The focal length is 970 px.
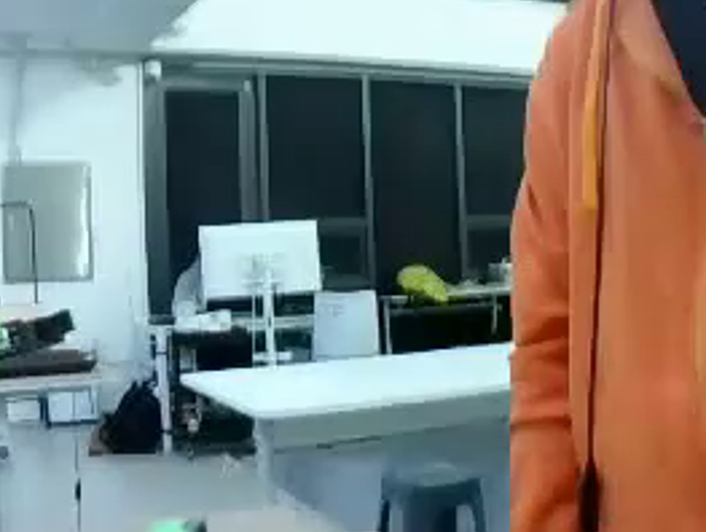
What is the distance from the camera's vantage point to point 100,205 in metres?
5.196

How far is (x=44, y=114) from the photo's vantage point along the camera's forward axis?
507.4 centimetres

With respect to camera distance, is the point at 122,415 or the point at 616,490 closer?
the point at 616,490

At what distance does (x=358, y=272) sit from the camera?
5731 mm

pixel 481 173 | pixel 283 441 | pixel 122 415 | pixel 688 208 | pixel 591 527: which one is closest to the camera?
pixel 688 208

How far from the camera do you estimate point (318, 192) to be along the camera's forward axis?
5630mm

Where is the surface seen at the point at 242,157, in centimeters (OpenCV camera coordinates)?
(-62.5, -60.9, 546.4)

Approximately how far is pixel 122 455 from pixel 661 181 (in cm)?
409.9

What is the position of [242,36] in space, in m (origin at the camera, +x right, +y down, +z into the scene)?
(-0.612, -1.250, 5.224)

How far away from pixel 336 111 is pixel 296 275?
1.353 m

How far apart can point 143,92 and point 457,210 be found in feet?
6.644

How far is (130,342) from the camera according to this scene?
5.147 m

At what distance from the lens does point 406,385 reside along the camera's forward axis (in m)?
1.991

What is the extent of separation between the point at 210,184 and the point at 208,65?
25.97 inches

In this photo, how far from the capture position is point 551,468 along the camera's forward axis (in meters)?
0.717

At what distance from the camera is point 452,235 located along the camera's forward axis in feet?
19.498

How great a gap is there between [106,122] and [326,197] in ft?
4.390

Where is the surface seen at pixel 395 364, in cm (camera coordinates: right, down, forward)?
(10.0, 23.2, 230.0)

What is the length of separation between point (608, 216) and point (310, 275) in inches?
161.26

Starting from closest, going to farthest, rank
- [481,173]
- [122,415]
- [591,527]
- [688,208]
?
[688,208] → [591,527] → [122,415] → [481,173]

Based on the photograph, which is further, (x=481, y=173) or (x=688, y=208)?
(x=481, y=173)

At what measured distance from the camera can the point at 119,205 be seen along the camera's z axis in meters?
5.235

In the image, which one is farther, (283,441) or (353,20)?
(353,20)
